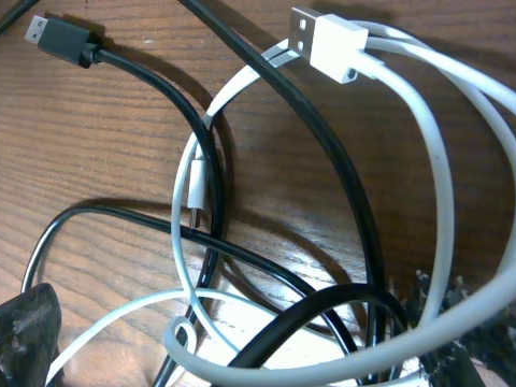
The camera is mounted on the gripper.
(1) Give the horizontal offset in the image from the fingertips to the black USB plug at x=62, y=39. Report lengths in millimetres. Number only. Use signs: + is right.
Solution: -66
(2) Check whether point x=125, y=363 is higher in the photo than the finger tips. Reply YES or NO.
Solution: NO.
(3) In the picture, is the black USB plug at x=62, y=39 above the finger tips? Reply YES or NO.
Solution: YES.
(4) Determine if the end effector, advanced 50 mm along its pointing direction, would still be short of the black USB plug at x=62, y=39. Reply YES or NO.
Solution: YES.
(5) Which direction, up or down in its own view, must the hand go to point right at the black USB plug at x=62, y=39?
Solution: up
